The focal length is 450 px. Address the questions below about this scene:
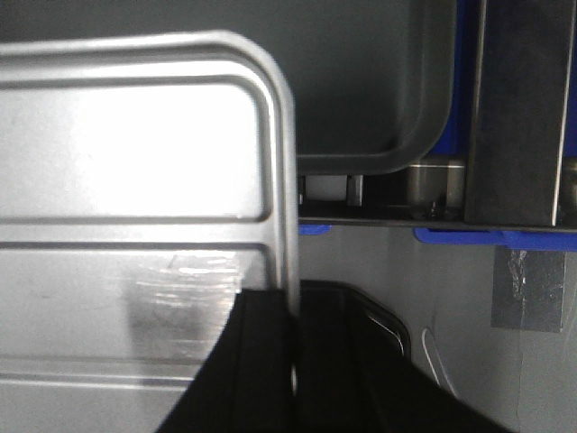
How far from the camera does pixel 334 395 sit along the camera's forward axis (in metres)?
0.079

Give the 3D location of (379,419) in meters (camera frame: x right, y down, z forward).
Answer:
(0.014, 0.032, 0.067)

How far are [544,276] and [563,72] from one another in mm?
870

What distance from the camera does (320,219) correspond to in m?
0.265

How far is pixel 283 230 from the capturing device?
125 millimetres

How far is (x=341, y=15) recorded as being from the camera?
0.779 feet

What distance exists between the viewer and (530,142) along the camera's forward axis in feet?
0.757

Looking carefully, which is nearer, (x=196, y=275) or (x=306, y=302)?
(x=306, y=302)

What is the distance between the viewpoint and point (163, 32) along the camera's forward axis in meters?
0.251

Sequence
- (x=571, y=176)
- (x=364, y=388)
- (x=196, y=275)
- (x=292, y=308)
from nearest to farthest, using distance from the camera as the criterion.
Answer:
1. (x=364, y=388)
2. (x=292, y=308)
3. (x=196, y=275)
4. (x=571, y=176)

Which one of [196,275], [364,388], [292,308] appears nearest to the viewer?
[364,388]

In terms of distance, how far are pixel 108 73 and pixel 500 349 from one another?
1077 millimetres

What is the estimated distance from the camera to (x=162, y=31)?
0.251m

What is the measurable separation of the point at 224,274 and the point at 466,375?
105.8 cm

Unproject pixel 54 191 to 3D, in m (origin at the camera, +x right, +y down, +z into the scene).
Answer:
(-0.070, -0.003, 0.135)

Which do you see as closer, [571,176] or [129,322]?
[129,322]

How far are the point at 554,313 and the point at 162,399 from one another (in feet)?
3.453

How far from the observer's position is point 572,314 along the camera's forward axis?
2.789 feet

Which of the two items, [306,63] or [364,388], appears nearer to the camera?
[364,388]

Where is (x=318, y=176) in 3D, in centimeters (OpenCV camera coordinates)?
(1.8, -1.5, 26.0)

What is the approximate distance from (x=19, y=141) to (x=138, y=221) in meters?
0.042

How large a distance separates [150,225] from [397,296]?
3.126ft

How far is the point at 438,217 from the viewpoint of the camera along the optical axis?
0.248m
